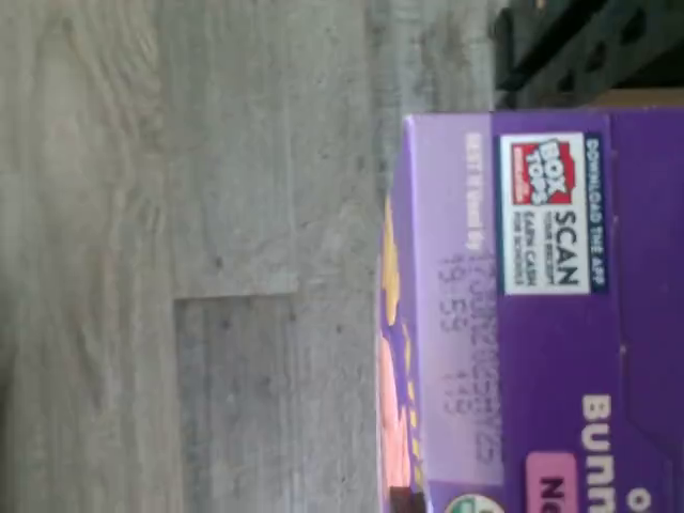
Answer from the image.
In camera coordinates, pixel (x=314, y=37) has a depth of forty-four centimetres.
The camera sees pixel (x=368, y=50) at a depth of forty-five centimetres.
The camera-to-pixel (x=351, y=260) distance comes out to forty-four centimetres.
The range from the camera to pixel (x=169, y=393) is forty-four centimetres.
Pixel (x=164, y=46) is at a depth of forty-four centimetres.
